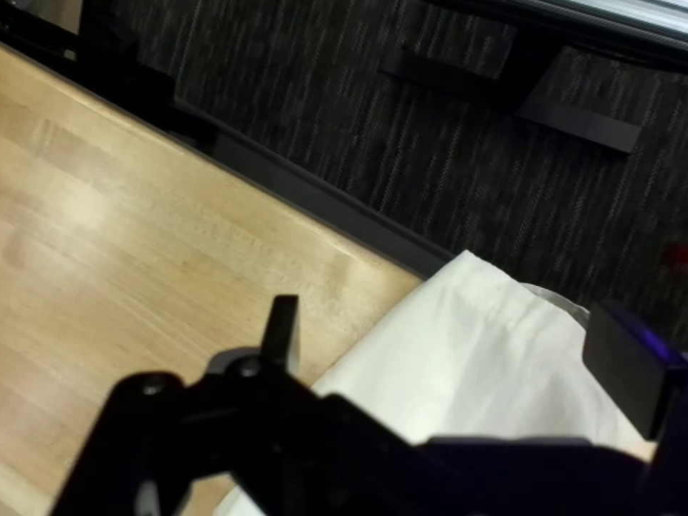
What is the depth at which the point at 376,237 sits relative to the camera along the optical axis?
1294mm

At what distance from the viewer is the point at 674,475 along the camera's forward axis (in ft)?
0.248

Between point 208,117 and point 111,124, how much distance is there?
3.620ft

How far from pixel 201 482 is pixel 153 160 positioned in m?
0.219

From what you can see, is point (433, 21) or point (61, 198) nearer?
point (61, 198)

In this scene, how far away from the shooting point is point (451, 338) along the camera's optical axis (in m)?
0.300

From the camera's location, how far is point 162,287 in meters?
0.353

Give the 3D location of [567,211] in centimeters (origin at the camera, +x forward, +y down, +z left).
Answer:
(124.4, -11.0, -53.2)

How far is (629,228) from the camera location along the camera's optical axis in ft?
4.022

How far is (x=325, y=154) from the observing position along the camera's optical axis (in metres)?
1.346

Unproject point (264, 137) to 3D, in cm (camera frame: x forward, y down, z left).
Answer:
(138.7, -31.7, 20.9)

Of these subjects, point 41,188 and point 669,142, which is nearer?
point 41,188

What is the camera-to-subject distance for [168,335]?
1.163 ft

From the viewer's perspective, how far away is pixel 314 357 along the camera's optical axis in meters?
0.336

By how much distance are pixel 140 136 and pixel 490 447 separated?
324 millimetres

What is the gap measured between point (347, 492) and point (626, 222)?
4.353 feet

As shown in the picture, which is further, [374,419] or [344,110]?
[344,110]
